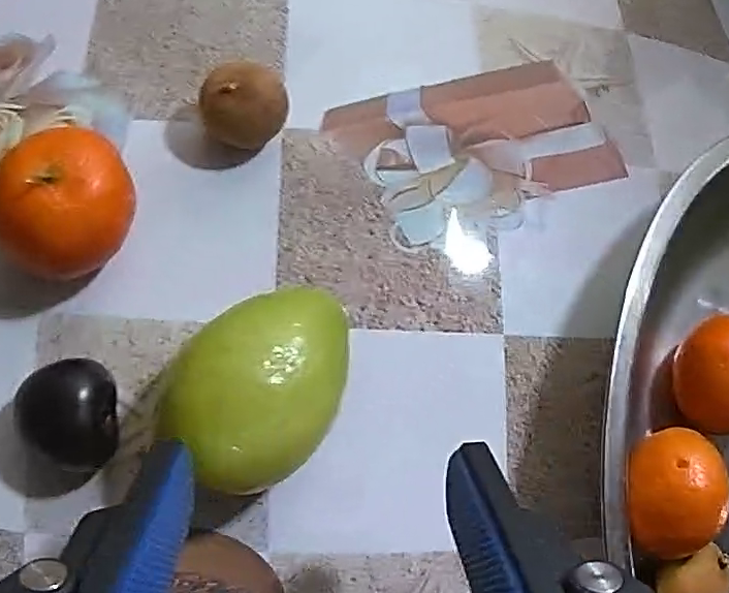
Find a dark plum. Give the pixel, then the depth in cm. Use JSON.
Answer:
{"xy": [68, 413], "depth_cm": 13.5}

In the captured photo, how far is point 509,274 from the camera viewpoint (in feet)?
0.62

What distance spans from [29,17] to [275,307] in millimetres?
142

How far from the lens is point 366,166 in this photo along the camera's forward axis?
7.43 inches

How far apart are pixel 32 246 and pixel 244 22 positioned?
10.5 cm

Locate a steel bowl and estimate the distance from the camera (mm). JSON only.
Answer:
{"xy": [644, 263], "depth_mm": 162}

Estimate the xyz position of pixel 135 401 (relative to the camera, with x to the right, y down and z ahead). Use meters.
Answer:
(-0.060, 0.028, 0.159)

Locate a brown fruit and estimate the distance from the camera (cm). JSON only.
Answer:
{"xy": [244, 105], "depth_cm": 16.4}

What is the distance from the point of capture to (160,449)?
0.11 m

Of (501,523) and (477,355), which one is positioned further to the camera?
(477,355)

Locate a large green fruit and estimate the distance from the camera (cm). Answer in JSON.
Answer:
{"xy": [257, 403], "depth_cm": 13.3}

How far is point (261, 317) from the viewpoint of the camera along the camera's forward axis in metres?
0.14

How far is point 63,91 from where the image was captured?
17.7 centimetres

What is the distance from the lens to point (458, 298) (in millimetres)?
184

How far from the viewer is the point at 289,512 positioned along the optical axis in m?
0.16

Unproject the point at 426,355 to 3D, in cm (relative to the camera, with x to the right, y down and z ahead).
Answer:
(1.8, 1.7, 17.7)

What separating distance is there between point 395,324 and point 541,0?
0.14 meters

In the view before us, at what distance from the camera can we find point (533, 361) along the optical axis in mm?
183

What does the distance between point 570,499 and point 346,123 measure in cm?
13.2

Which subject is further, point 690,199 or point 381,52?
point 381,52

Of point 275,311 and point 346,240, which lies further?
point 346,240
